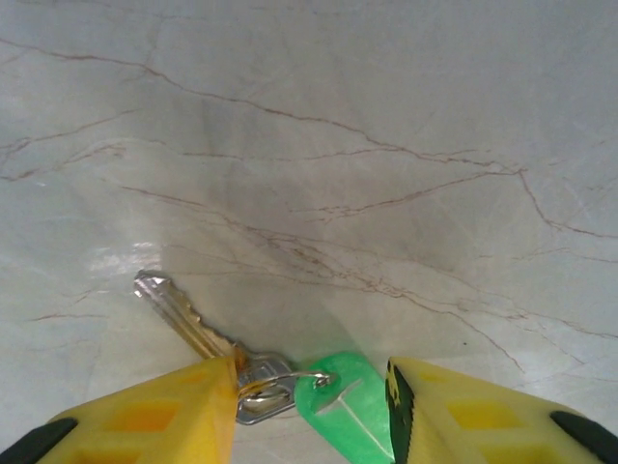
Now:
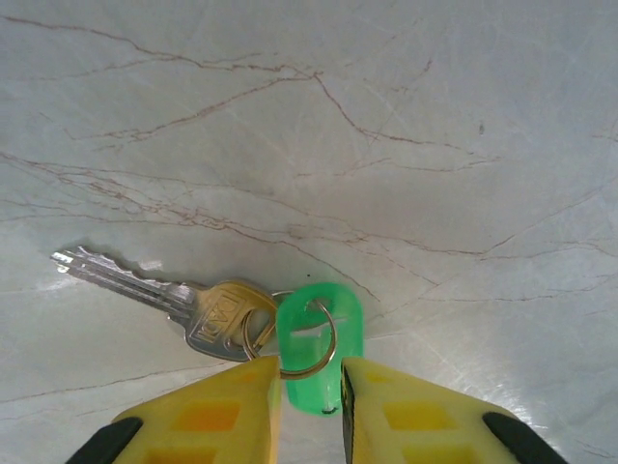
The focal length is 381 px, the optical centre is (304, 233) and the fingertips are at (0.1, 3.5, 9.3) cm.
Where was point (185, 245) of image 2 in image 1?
[362, 308]
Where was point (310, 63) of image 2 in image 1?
[518, 161]
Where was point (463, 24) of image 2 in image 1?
out of view
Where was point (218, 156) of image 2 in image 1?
[413, 234]
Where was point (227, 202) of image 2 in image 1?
[409, 274]
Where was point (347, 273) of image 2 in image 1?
[500, 344]
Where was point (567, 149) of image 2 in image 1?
out of view
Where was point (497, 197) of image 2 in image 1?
out of view
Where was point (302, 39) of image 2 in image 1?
[516, 140]
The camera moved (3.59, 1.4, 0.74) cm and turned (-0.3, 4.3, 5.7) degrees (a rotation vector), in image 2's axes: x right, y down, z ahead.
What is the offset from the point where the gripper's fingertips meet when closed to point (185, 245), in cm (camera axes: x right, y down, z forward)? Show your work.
In image 1: (362, 308)
Lens distortion: small
Corrected for the turn = (362, 308) rotated by (0.3, -4.3, -5.7) degrees = (340, 301)
Parallax in x = 340 - 185 = 155 px
Pixels from centre = 340 - 304 = 36 px
Depth = (focal length × move right - pixels from centre × move ahead) / parallax = (381 × 3.59 - 36 × 0.74) / 155 = (1367.79 - 26.64) / 155 = 1341.15 / 155 = 8.7 cm
Right of the camera = (x - centre x) × depth / focal length = (185 - 304) × 8.7 / 381 = -2.7 cm
Down from the camera = (y - centre y) × depth / focal length = (245 - 233) × 8.7 / 381 = 0.3 cm
Offset = (right, down, depth) - fingertips = (-2.7, 0.3, 8.7) - (0.1, 3.5, 9.3) = (-2.8, -3.2, -0.6) cm
Is that point where the fingertips would close? no
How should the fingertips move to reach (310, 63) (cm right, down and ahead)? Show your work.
In image 1: (518, 161)
Lens distortion: small
Corrected for the turn = (518, 161) rotated by (0.3, -4.3, -5.7) degrees = (474, 143)
Parallax in x = 474 - 310 = 164 px
Pixels from centre = 474 - 304 = 170 px
Depth = (focal length × move right - pixels from centre × move ahead) / parallax = (381 × 3.59 - 170 × 0.74) / 164 = (1367.79 - 125.8) / 164 = 1241.99 / 164 = 7.6 cm
Right of the camera = (x - centre x) × depth / focal length = (310 - 304) × 7.6 / 381 = 0.1 cm
Down from the camera = (y - centre y) × depth / focal length = (63 - 233) × 7.6 / 381 = -3.4 cm
Offset = (right, down, depth) - fingertips = (0.1, -3.4, 7.6) - (0.1, 3.5, 9.3) = (0.0, -6.9, -1.7) cm
Is that point where the fingertips would close? no
